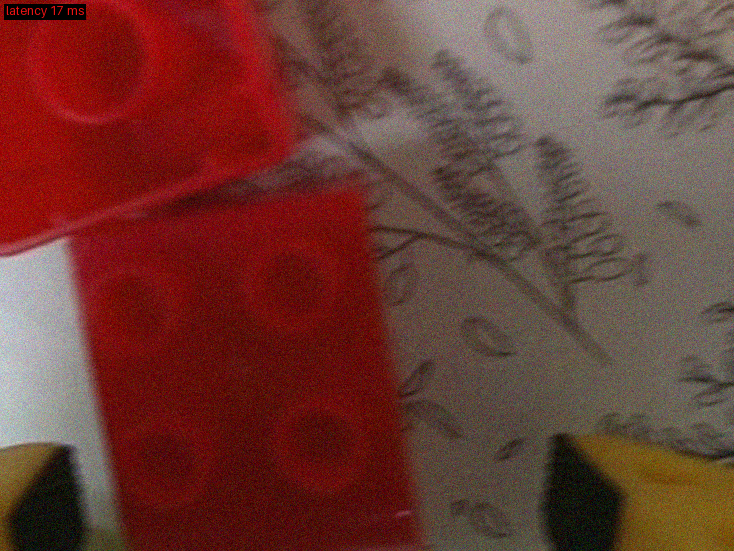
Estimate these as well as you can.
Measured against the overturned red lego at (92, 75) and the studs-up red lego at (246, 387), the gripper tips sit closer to the studs-up red lego.
